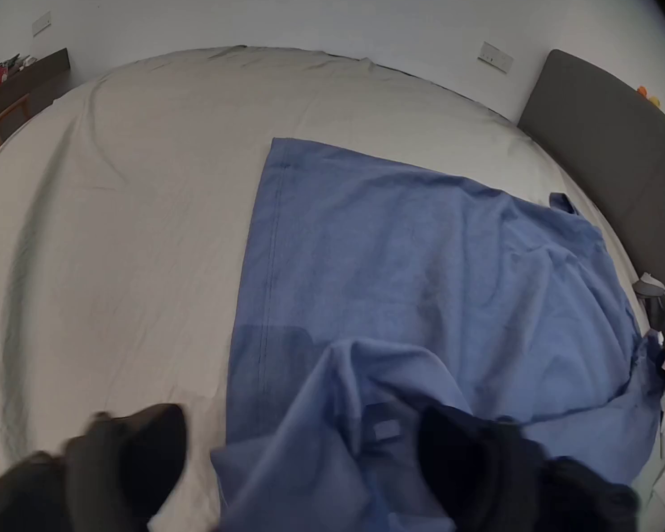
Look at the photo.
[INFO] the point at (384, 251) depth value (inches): 7.1
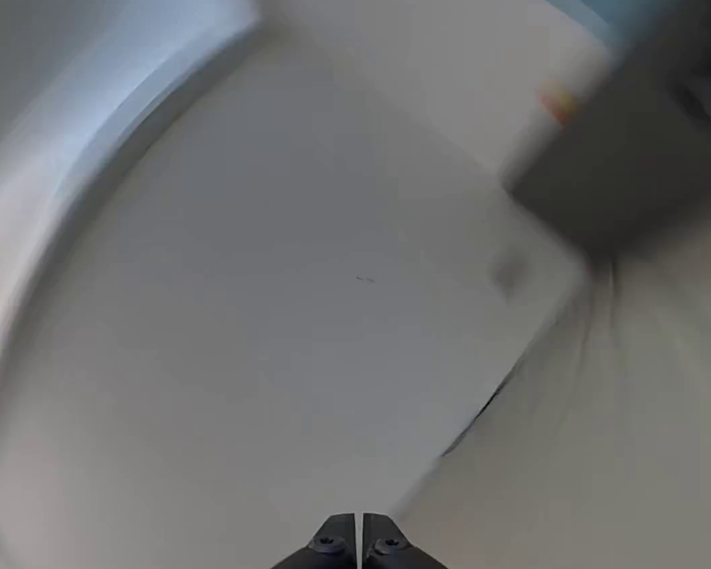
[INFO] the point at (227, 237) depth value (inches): 58.8
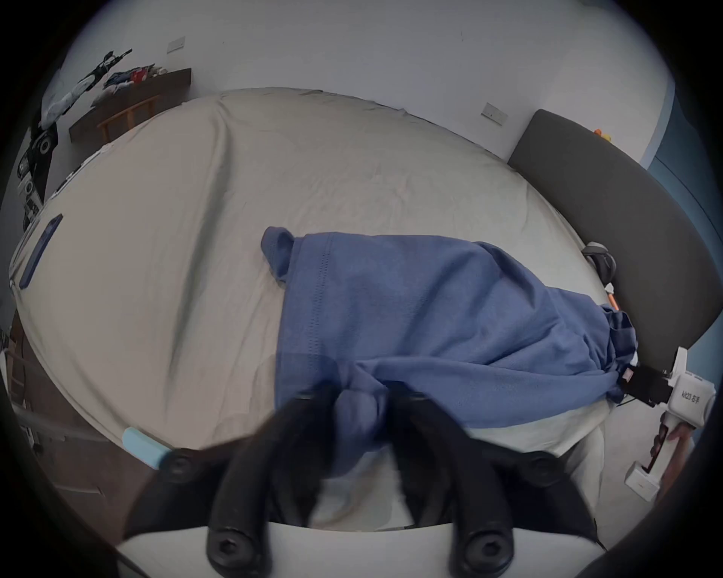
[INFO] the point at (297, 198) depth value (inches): 8.2
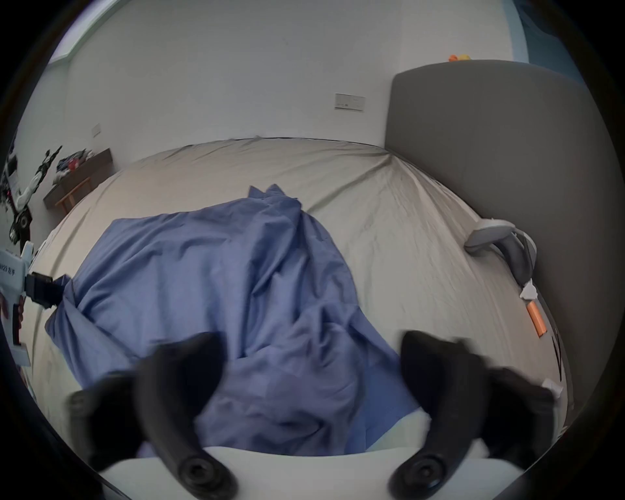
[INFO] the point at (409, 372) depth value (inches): 2.9
